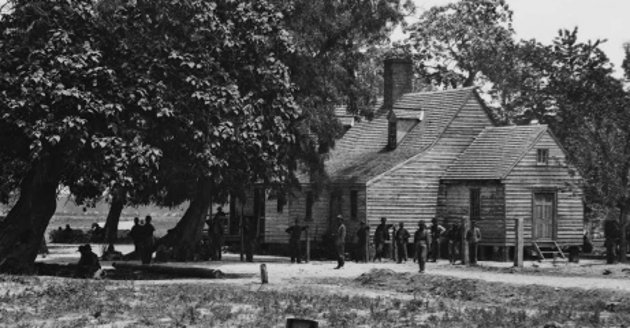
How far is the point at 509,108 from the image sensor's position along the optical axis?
250 feet

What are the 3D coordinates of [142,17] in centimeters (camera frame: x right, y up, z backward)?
(-486, 414, -2780)

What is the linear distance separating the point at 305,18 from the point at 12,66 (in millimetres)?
14768

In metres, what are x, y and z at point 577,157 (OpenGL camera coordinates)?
(10.22, 0.24, -39.09)

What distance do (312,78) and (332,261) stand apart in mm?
8763

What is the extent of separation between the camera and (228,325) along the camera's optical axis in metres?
15.5

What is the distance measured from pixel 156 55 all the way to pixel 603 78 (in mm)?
19318

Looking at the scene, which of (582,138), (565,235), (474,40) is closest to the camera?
(582,138)

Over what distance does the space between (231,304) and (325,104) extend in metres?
21.4

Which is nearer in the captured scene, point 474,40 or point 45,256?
point 45,256

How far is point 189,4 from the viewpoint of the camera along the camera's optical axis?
27931mm

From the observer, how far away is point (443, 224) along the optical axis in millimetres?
47420

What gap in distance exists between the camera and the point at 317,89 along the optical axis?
38749mm

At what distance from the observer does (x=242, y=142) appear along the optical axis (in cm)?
2844

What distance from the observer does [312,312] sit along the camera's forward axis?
17566 mm

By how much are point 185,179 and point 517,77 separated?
1725 inches

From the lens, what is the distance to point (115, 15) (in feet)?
89.2

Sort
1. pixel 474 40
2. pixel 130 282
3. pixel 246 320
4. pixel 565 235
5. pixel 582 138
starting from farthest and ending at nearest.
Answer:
pixel 474 40 > pixel 565 235 > pixel 582 138 > pixel 130 282 > pixel 246 320

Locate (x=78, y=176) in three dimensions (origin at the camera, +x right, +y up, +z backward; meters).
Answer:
(-6.44, -0.35, -26.83)

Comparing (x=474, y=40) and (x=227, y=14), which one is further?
(x=474, y=40)

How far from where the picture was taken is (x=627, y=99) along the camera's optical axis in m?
37.6

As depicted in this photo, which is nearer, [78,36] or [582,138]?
[78,36]

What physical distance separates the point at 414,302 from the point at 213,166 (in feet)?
35.5
